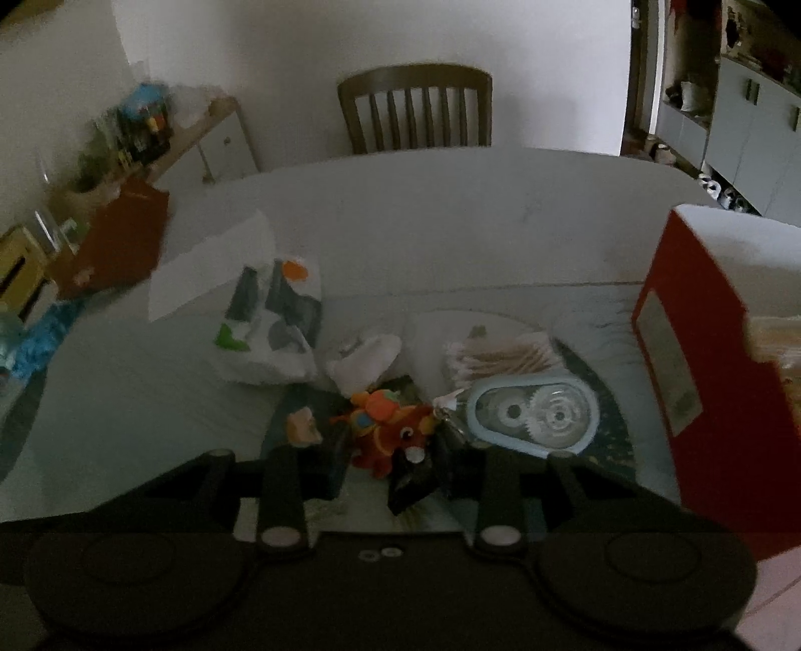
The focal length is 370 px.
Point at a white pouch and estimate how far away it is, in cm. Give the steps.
Position in the image: (366, 356)
Opposite edges: (331, 383), (397, 336)
Span in the image = √((397 - 331)² + (383 - 336)²) = 81 px
Actual span ≈ 5.4 cm
Distance from the camera = focal length · actual span / span in the image = 370 · 5.4 / 81 = 24.7 cm
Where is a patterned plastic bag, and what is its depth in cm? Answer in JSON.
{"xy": [268, 326], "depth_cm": 23.8}
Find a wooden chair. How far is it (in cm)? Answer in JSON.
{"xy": [415, 79], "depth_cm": 87.7}
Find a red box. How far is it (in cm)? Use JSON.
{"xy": [701, 381], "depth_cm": 15.7}
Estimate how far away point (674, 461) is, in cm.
17.9
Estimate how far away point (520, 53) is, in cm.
80.7
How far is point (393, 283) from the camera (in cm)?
31.5
